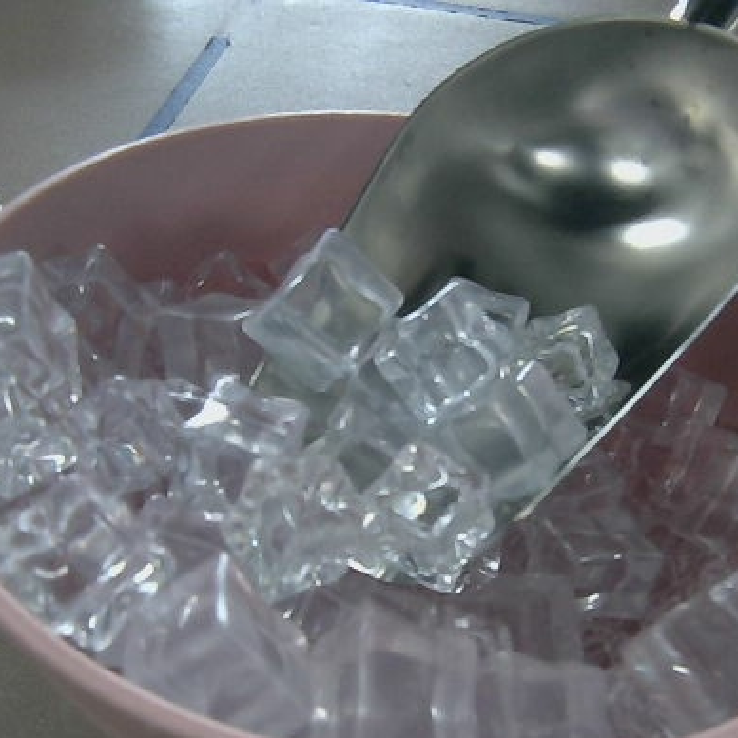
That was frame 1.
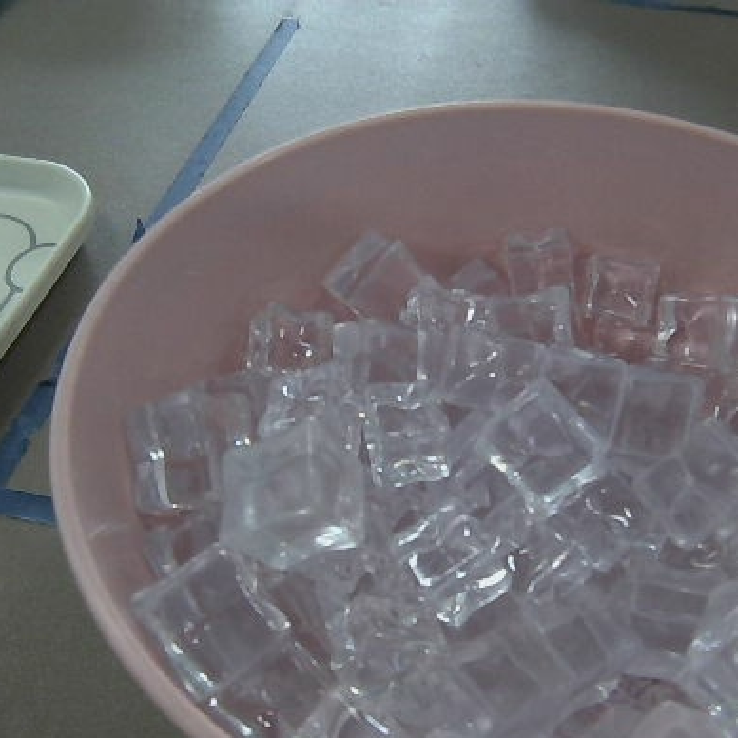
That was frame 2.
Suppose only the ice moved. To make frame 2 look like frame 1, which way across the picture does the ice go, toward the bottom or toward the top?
toward the top
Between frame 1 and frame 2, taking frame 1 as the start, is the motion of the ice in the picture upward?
no
